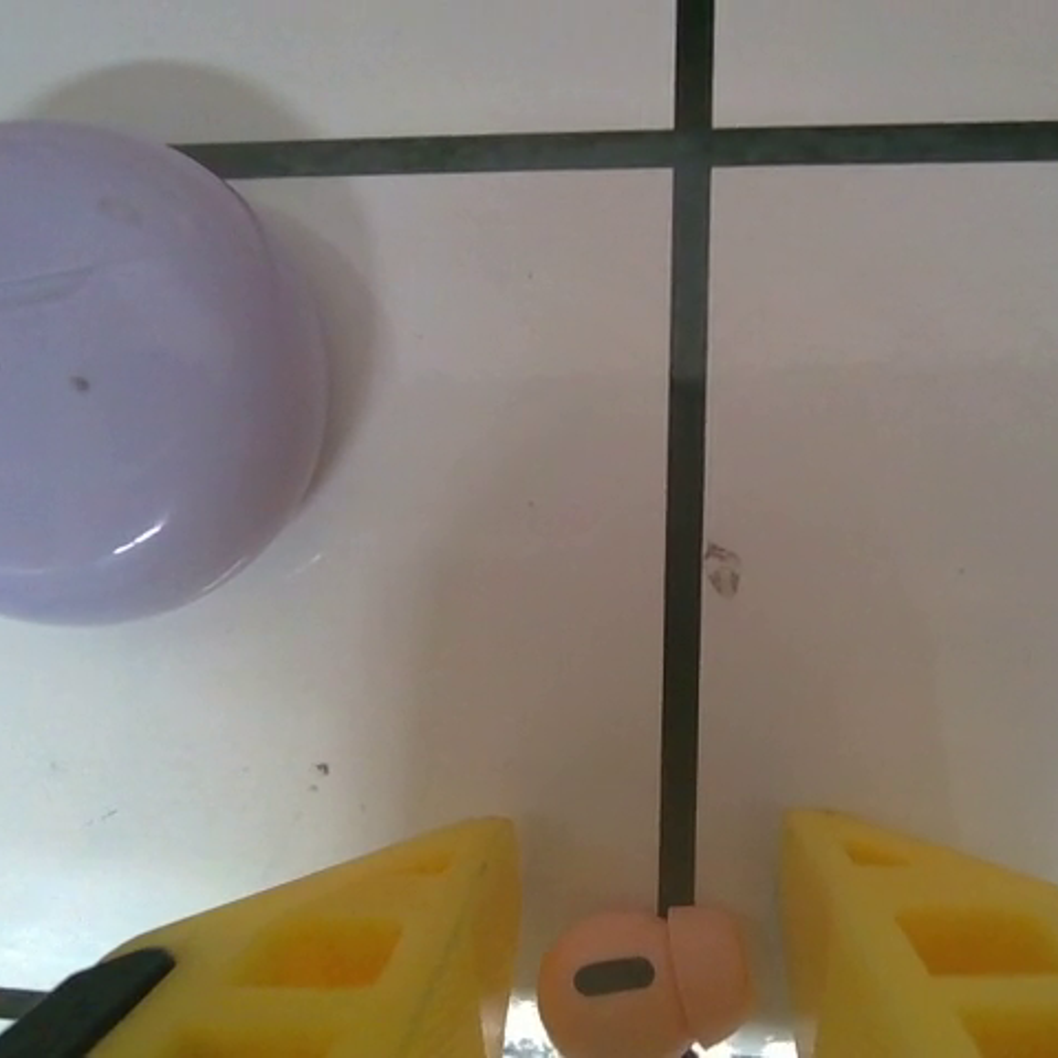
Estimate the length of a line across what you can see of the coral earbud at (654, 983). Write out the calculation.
Actual size ≈ 2.1 cm
Edge pixels: (538, 991), (747, 978)
Size in pixels = √((747 − 538)² + (991 − 978)²) = 209 px
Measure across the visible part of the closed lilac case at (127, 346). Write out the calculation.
Actual size ≈ 4.7 cm
Edge pixels: (127, 135), (127, 620)
Size in pixels = 620 − 135 = 485 px
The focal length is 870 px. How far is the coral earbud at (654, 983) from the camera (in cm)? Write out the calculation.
Distance = focal length × actual size ÷ size in pixels = 870 × 2.1 ÷ 209 = 8.7 cm
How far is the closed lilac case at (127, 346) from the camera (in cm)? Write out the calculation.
Distance = focal length × actual size ÷ size in pixels = 870 × 4.7 ÷ 485 = 8.4 cm
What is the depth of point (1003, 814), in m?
0.091
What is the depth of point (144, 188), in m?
0.082
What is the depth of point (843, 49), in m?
0.088
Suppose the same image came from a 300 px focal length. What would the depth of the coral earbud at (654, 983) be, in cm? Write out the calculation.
Distance = focal length × actual size ÷ size in pixels = 300 × 2.1 ÷ 209 = 3.0 cm
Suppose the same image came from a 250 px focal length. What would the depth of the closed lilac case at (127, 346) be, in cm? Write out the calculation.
Distance = focal length × actual size ÷ size in pixels = 250 × 4.7 ÷ 485 = 2.4 cm
